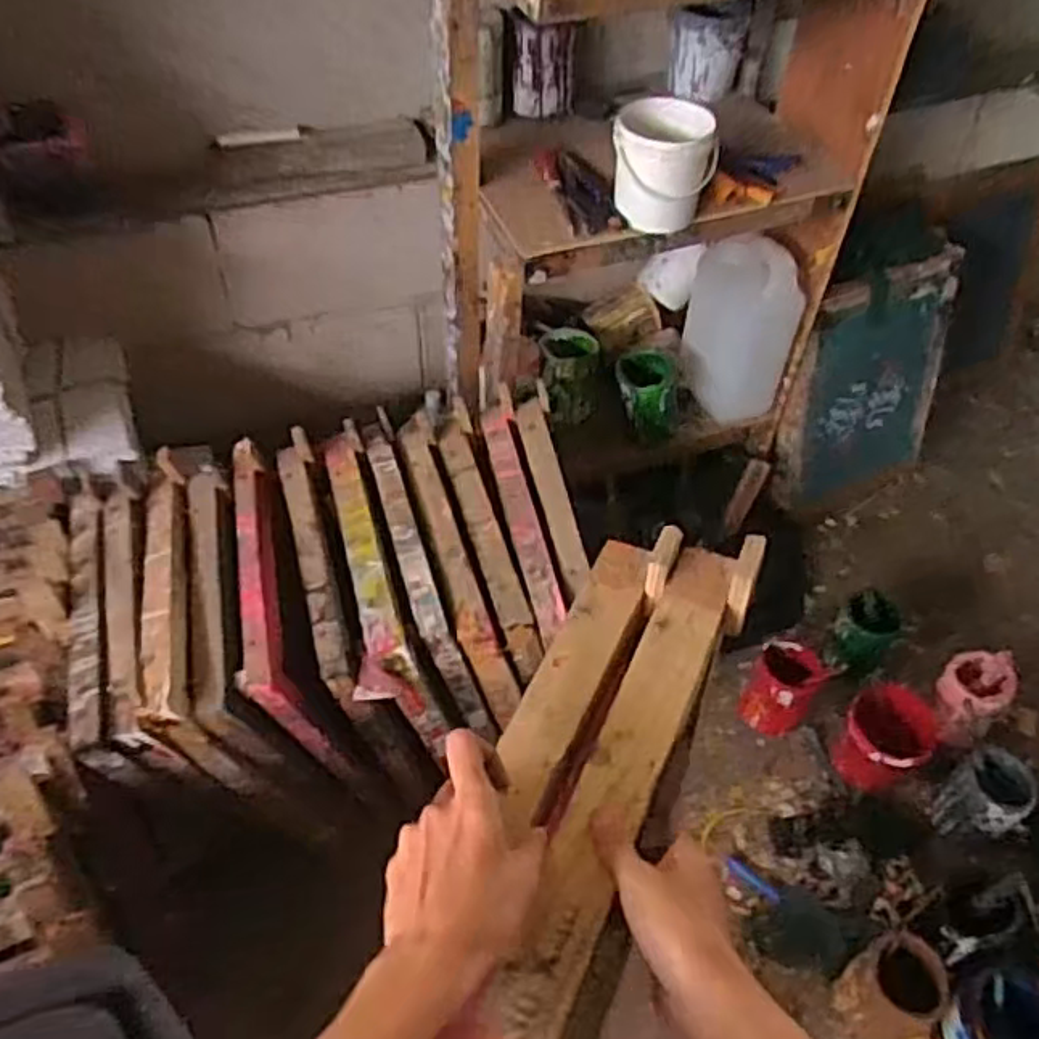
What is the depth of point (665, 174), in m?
1.089
